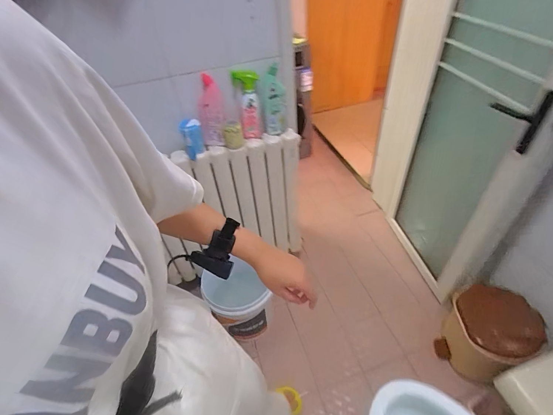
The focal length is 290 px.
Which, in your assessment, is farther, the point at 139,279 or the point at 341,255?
the point at 341,255

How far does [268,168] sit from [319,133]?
1343mm

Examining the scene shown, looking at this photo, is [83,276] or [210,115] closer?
[83,276]

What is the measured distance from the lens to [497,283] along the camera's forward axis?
3.651ft

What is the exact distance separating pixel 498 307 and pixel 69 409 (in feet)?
4.279

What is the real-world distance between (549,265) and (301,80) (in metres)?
1.471

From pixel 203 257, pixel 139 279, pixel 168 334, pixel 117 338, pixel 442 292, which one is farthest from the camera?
pixel 442 292

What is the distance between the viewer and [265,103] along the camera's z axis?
3.325 feet

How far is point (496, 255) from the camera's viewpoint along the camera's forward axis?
1.119 metres

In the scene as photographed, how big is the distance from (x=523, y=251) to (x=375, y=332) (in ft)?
2.125

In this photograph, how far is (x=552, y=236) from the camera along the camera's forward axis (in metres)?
0.947

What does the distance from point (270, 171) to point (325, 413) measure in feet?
3.058

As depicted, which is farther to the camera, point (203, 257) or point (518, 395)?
point (518, 395)

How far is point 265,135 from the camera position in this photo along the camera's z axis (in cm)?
108.1

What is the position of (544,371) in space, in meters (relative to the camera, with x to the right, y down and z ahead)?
(0.810, 0.497, 0.890)

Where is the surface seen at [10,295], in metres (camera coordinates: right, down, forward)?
(-0.145, 0.048, 0.160)

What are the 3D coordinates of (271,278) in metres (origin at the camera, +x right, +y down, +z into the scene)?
(-0.008, 0.117, 0.484)

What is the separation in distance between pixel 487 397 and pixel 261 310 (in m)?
0.859

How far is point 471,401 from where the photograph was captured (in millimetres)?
1050

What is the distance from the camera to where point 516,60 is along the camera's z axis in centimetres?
89.6

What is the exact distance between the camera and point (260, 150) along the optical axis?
42.37 inches

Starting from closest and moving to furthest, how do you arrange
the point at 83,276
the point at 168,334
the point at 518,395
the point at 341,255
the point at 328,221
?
the point at 83,276 → the point at 168,334 → the point at 518,395 → the point at 341,255 → the point at 328,221

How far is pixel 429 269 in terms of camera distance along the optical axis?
4.619ft
